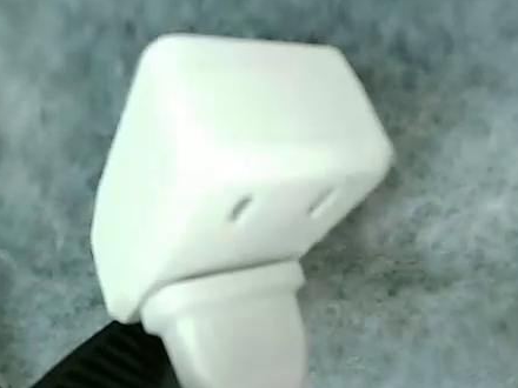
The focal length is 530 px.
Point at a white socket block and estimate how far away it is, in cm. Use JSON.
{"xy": [250, 142], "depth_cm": 7.1}
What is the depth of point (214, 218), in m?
0.073
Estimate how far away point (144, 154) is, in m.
0.076
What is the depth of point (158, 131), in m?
0.072
